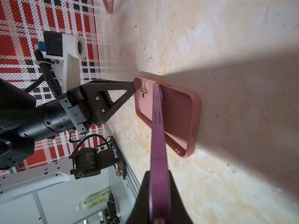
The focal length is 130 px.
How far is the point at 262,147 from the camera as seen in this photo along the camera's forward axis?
8.0 cm

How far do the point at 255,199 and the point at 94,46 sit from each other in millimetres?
763

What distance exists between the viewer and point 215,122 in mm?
109

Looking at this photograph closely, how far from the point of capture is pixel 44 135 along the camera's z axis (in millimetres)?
238

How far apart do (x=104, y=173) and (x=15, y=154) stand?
75.4 cm

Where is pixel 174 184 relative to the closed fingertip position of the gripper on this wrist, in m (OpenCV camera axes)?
(0.009, -0.007, -0.018)

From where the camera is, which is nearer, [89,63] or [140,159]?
[140,159]

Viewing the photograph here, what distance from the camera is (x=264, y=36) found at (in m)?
0.070

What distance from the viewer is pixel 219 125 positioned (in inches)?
4.16

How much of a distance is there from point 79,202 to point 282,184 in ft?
3.600

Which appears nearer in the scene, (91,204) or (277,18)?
(277,18)

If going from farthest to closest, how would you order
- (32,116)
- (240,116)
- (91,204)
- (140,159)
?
(91,204) > (140,159) > (32,116) > (240,116)

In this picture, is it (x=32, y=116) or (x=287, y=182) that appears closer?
(x=287, y=182)

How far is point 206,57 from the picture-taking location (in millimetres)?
107

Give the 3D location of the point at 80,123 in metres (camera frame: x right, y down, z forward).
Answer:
(-0.106, 0.016, 0.202)

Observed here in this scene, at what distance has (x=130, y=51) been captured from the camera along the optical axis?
0.260m

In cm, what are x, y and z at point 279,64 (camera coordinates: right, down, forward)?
(7.5, -2.6, 6.6)

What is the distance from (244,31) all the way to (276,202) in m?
0.109

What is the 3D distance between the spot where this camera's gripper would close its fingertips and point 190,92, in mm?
80

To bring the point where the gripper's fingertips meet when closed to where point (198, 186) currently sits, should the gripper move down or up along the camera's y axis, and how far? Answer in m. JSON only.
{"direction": "down", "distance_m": 0.031}

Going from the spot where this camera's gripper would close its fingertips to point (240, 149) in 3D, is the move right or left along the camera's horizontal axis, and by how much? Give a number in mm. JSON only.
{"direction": "right", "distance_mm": 65}

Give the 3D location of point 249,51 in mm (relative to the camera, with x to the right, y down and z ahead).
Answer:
(66, -38, 78)

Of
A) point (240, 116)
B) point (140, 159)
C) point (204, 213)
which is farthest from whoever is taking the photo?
point (140, 159)

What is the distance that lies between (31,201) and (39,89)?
602mm

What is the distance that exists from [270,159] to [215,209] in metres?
0.079

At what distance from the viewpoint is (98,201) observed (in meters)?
0.901

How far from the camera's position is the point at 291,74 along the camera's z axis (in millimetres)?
62
